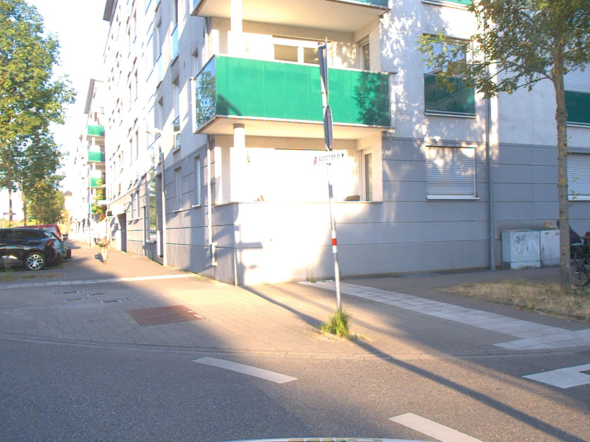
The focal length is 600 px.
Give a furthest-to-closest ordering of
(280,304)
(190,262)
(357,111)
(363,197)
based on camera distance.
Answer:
(190,262) → (363,197) → (357,111) → (280,304)

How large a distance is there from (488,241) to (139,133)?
60.4 ft

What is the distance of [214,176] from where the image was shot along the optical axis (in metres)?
15.0

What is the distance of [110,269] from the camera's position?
65.4 ft

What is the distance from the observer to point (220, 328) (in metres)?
8.51

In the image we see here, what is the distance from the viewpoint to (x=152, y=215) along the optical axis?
1028 inches

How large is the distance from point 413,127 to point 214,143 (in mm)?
5104

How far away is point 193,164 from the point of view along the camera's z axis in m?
17.4

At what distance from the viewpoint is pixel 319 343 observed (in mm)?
7436

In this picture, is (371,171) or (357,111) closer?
(357,111)

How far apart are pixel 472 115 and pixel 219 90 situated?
7.33 metres

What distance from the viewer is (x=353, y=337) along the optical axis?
755 centimetres

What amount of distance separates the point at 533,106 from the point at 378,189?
5619 mm

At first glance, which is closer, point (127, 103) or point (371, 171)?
point (371, 171)

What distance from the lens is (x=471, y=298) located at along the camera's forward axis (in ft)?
34.0

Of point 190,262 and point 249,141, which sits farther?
point 190,262

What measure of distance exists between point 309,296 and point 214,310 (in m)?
2.06

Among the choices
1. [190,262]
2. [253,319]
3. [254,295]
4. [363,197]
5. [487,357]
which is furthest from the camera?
[190,262]

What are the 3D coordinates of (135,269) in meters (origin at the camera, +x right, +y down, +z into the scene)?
(-5.22, 1.50, 19.52)

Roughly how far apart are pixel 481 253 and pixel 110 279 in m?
10.0

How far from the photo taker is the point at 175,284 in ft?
46.1

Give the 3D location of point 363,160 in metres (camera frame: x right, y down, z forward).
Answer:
(1.87, -1.56, 16.16)

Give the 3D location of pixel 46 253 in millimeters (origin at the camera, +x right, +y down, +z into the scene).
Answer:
(-8977, 1136, 21661)
